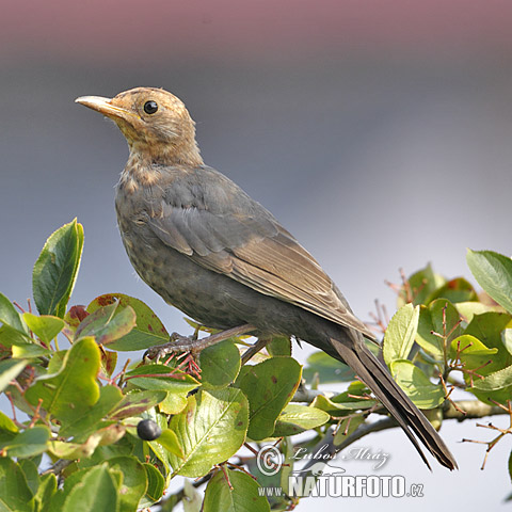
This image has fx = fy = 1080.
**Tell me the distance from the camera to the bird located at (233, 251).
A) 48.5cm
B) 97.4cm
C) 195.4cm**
A

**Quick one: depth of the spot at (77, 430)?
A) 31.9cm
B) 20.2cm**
A

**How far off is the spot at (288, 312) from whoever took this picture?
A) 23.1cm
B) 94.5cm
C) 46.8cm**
C

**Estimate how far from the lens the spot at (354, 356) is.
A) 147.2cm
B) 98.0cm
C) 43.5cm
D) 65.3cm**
C

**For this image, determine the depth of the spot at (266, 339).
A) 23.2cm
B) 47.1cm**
B

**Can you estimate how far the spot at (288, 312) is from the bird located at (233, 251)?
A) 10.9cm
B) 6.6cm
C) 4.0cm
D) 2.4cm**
C

